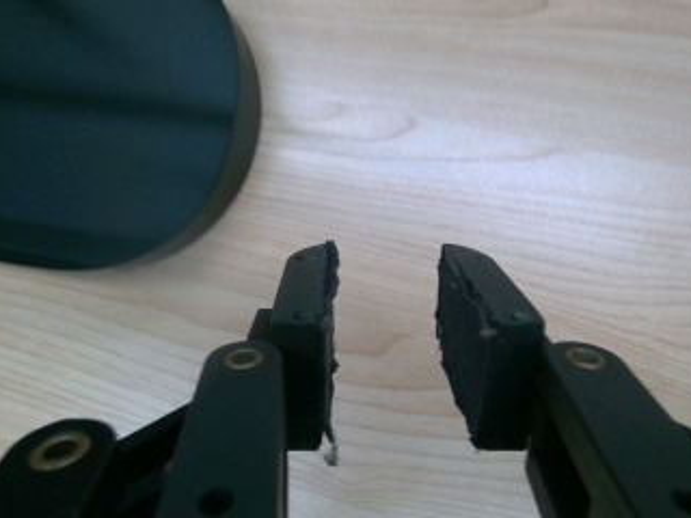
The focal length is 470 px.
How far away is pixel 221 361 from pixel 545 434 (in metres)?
0.05

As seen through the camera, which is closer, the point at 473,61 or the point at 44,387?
the point at 473,61

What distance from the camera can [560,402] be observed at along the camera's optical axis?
0.07 metres

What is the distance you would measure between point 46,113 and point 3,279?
8.6cm

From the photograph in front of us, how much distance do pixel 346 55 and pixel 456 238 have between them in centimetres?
9.7

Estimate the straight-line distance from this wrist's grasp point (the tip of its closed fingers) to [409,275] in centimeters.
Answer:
10.1

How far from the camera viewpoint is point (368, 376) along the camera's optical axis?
21.5cm

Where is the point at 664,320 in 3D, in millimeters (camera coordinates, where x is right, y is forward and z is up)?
(137, 200, -27)

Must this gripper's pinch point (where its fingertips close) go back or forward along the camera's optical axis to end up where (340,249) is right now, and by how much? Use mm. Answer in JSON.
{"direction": "forward", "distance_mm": 103}

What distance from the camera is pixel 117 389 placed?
9.03 inches

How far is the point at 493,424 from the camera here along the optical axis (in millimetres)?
79

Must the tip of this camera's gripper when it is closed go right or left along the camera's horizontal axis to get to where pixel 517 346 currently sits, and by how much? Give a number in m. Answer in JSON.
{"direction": "right", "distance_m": 0.018}

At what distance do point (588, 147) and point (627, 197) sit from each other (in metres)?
0.03

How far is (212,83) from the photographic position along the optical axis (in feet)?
0.71

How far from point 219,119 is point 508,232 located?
0.14 m

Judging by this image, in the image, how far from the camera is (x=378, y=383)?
0.705 feet

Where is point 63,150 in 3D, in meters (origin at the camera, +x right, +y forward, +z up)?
(-0.135, 0.224, 0.052)

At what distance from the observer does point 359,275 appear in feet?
0.70

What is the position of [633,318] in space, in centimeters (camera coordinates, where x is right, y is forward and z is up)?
(12.5, 20.1, -2.6)

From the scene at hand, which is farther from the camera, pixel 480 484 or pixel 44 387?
pixel 44 387

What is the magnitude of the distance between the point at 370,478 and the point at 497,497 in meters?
0.06

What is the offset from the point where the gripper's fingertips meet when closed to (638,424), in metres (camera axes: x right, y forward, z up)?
(0.027, -0.055, -0.014)

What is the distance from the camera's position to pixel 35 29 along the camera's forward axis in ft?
0.73

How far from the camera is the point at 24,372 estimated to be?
0.23 meters
